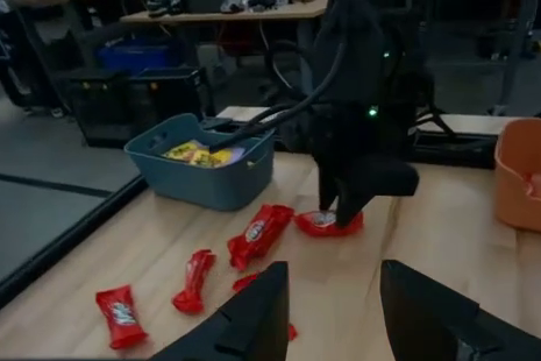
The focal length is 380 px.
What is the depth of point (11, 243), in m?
1.955
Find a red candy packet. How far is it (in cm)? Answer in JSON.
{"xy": [250, 245], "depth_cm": 43.2}
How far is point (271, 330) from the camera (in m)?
0.075
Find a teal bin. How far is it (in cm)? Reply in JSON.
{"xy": [221, 188], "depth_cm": 49.2}
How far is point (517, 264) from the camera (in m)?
0.386
